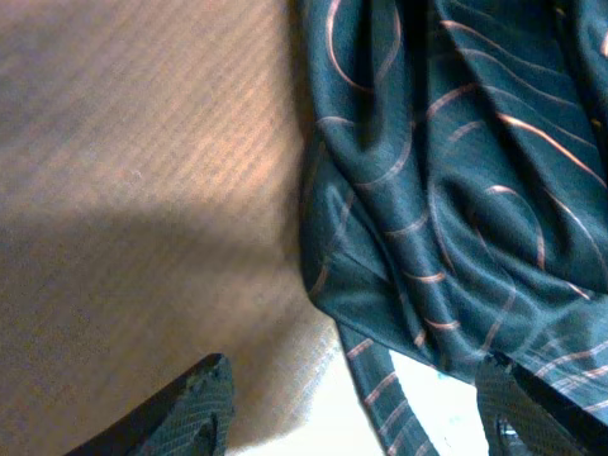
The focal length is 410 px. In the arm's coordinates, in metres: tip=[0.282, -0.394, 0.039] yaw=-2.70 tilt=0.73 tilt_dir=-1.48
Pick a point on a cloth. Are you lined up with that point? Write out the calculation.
Cloth: at (532, 188)
Spot straight below the gripper: (313, 357)
Error right in the picture ~ 0.059 m
Error up in the picture ~ 0.052 m
Picture right, in the arm's axes = (cos(yaw), sin(yaw)) = (cos(-2.70), sin(-2.70)) = (-0.904, -0.427)
Picture up, in the arm's axes = (-sin(yaw), cos(yaw)) = (0.427, -0.904)
Move = error right * picture right + error up * picture up = 0.059 * (-0.904, -0.427) + 0.052 * (0.427, -0.904) = (-0.031, -0.072) m
New position = tip + move = (0.282, -0.394) + (-0.031, -0.072) = (0.251, -0.466) m
Distance to move = sqrt((-0.031)**2 + (-0.072)**2) = 0.078 m
Lined up (within 0.02 m)? 0.078 >= 0.02, so no
